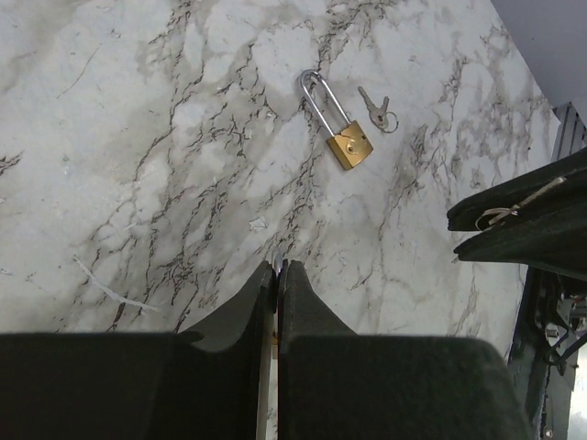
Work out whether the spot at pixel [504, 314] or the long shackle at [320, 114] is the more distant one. The spot at pixel [504, 314].
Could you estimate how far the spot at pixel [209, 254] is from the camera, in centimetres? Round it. ~19 cm.
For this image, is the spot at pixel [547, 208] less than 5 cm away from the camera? No.
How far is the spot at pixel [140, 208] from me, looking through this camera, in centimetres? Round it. ~17 cm.
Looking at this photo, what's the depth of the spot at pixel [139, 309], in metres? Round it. ~0.17 m.
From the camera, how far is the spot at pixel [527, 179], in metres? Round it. ~0.12 m.
